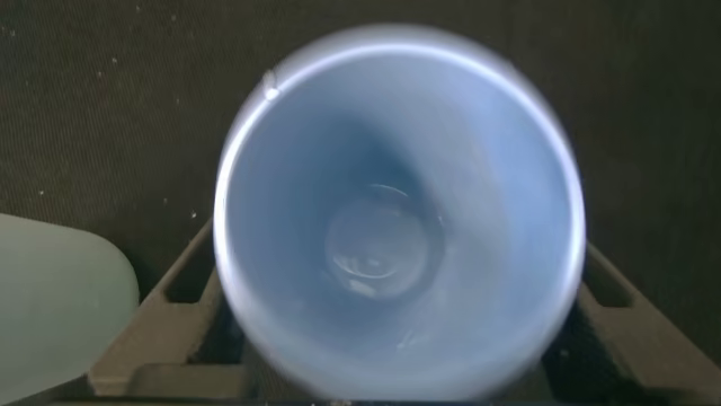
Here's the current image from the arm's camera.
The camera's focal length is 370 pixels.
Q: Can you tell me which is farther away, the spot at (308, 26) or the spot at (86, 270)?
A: spot at (308, 26)
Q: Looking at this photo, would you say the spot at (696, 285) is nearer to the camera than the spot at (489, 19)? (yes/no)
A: Yes
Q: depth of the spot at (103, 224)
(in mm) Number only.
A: 184
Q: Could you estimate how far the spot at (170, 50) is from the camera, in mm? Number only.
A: 205
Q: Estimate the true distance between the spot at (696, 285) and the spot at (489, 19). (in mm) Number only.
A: 167
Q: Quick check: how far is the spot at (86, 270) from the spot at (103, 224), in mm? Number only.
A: 50
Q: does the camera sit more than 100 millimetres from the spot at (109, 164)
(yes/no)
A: Yes
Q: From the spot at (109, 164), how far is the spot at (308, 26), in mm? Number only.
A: 130
